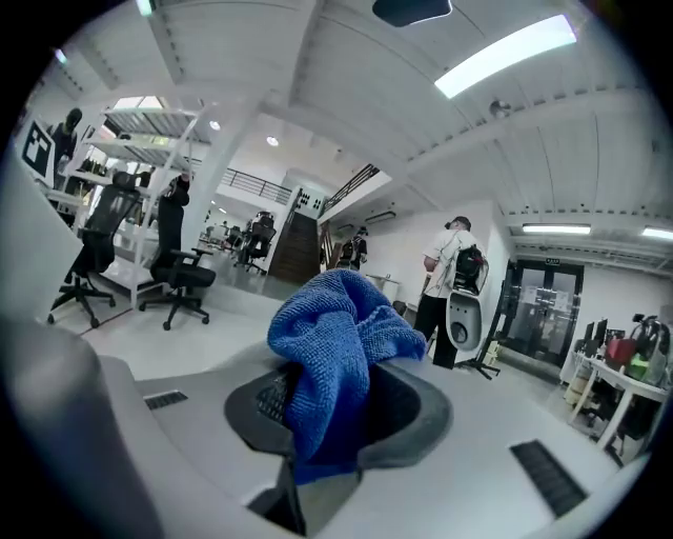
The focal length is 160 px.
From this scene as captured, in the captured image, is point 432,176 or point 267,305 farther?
point 432,176

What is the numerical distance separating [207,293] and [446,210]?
4.451m

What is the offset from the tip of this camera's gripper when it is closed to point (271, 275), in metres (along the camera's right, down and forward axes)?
(-1.746, 0.038, 3.791)

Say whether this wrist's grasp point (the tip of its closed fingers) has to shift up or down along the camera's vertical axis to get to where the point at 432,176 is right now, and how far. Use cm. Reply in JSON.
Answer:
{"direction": "up", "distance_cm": 173.6}

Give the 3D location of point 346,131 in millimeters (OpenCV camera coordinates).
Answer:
(93, -2132, 1960)

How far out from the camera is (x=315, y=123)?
1830mm

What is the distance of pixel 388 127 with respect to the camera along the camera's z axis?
70.31 inches

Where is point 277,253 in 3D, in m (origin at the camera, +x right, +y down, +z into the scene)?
(-1.613, -0.473, 3.897)

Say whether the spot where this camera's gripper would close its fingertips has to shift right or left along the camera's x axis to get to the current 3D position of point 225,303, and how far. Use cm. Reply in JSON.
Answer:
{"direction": "left", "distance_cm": 145.0}

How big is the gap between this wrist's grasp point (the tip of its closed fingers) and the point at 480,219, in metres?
3.431

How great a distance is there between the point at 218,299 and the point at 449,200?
14.324 feet

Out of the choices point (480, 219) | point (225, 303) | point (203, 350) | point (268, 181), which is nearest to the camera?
point (203, 350)

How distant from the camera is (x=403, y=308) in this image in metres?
3.212

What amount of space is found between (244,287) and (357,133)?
2846 mm

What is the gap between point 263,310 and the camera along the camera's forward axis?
1951mm

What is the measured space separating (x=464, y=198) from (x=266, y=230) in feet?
13.847

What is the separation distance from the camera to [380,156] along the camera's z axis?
2.196 metres

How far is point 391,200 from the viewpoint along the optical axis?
12.478 feet

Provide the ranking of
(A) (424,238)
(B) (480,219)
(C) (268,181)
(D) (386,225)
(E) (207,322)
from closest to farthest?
(E) (207,322), (B) (480,219), (A) (424,238), (D) (386,225), (C) (268,181)

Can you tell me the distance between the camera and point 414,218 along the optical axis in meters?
3.789

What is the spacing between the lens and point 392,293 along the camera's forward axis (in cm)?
326.7

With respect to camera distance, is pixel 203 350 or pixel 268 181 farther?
pixel 268 181

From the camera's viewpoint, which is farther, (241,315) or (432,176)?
(432,176)

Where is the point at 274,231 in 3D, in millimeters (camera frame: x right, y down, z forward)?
(-1512, -940, 3482)

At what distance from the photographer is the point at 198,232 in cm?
153.8

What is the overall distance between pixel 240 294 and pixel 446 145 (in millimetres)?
3404

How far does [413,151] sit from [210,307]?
3.661 metres
